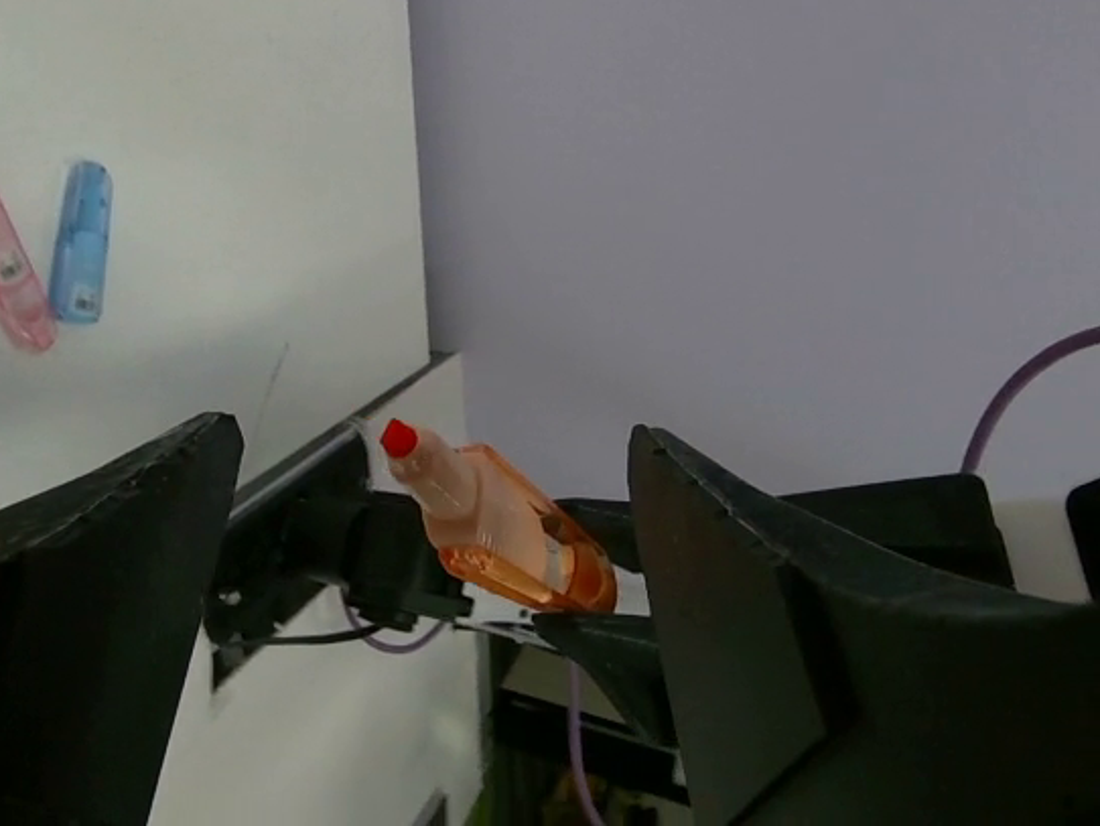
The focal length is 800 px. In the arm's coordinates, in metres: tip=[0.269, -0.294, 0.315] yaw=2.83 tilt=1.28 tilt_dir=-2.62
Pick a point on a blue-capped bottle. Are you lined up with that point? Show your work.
Blue-capped bottle: pixel (88, 195)
Going straight down, the gripper lands at: (428, 435)
Error right in the picture ≈ 0.169 m (as if seen from straight overhead; perspective puts the point's pixel left of the landing spot)
Error up in the picture ≈ 0.067 m
Picture right, in the arm's axes = (cos(yaw), sin(yaw)) = (cos(2.83), sin(2.83)) = (-0.952, 0.307)
Picture up, in the arm's axes = (-sin(yaw), cos(yaw)) = (-0.307, -0.952)
Move = error right × picture right + error up × picture up = 0.169 × (-0.952, 0.307) + 0.067 × (-0.307, -0.952) = (-0.181, -0.012) m
Target = tip + move = (0.269, -0.294) + (-0.181, -0.012) = (0.088, -0.306) m
Length of the move = √((-0.181)² + (-0.012)²) = 0.181 m
Lined up (within 0.02 m)? 0.181 ≥ 0.02, so no
